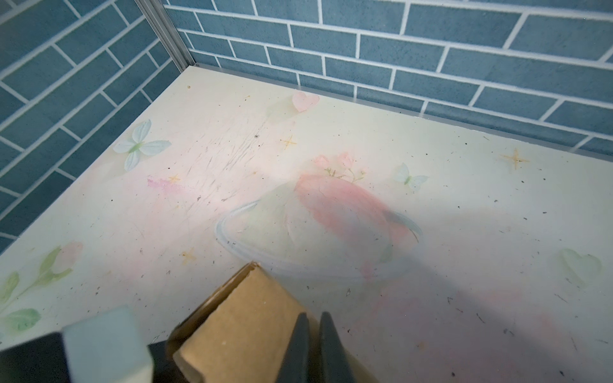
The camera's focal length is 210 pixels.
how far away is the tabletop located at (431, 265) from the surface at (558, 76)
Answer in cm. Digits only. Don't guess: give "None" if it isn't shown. 27.0
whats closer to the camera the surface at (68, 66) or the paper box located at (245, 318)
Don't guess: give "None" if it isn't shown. paper box located at (245, 318)
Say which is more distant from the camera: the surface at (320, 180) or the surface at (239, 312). surface at (320, 180)
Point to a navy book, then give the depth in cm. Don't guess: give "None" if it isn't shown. None
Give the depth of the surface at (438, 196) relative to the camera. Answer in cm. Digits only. 29.0
